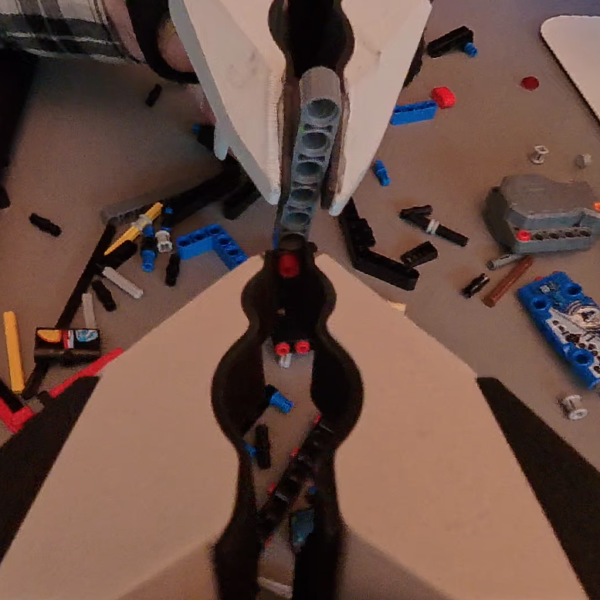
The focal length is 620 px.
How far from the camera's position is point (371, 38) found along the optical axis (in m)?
0.144

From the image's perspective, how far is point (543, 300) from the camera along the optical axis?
27.9 cm

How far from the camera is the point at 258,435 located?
9.00 inches

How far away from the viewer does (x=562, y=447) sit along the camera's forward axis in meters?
0.083

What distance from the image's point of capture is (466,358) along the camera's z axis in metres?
0.266

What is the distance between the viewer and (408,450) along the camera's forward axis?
0.082 meters
